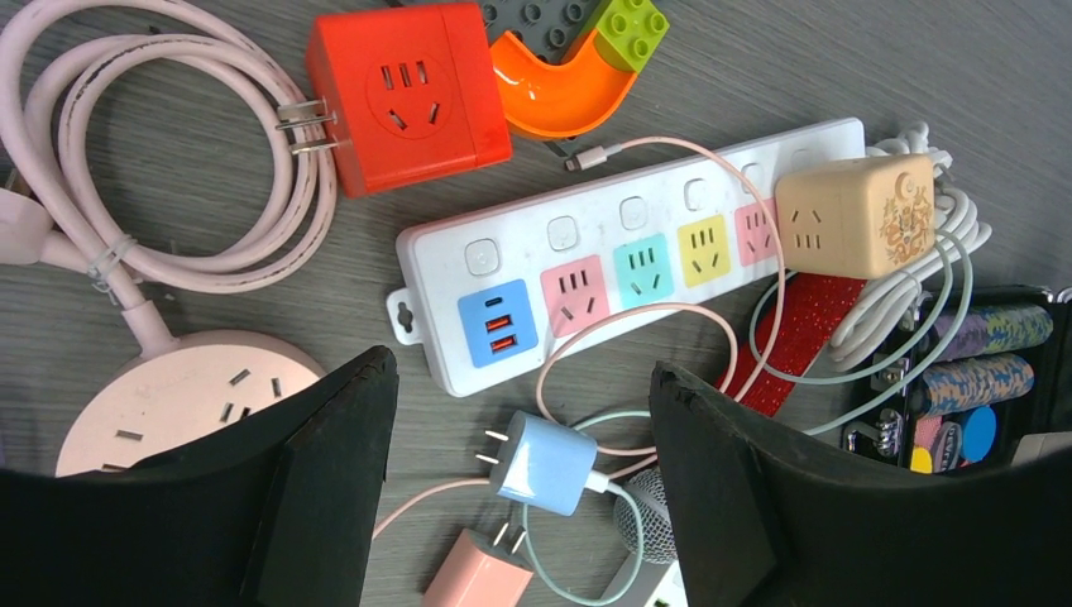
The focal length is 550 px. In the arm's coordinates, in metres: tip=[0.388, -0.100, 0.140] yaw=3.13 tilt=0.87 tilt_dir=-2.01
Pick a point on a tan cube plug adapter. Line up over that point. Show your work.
Tan cube plug adapter: at (853, 202)
Going straight down, the gripper lands at: (427, 326)
Error right in the image ~ 0.204 m
Error up in the image ~ 0.056 m
Image right, in the arm's axes = (cos(yaw), sin(yaw)) = (cos(3.13), sin(3.13)) = (-1.000, 0.012)
Image up, in the arm's axes = (-sin(yaw), cos(yaw)) = (-0.012, -1.000)
Move = error right * image right + error up * image up = 0.204 * (-1.000, 0.012) + 0.056 * (-0.012, -1.000) = (-0.205, -0.054) m
Target = tip + move = (0.388, -0.100) + (-0.205, -0.054) = (0.183, -0.154) m
Distance to move = sqrt((-0.205)**2 + (-0.054)**2) = 0.212 m
Lined up before moving (within 0.02 m)? 0.212 >= 0.02, so no
